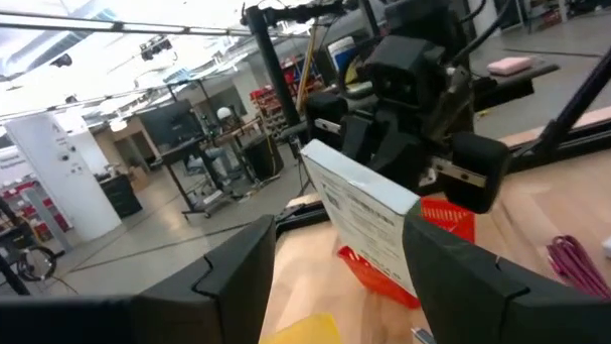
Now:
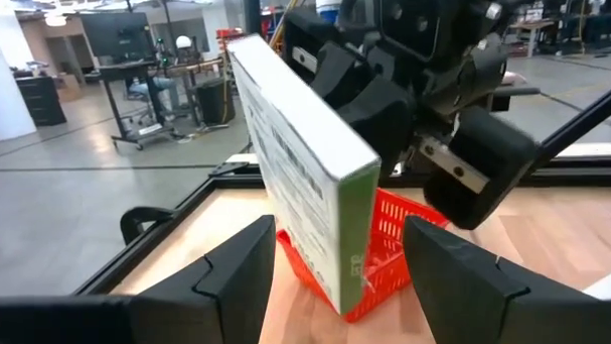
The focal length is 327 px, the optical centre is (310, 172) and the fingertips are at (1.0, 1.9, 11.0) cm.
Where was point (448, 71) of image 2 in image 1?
[433, 111]
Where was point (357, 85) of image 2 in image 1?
[375, 138]
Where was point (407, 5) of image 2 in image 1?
[392, 78]
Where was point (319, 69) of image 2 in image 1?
[344, 135]
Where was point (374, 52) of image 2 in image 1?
[380, 113]
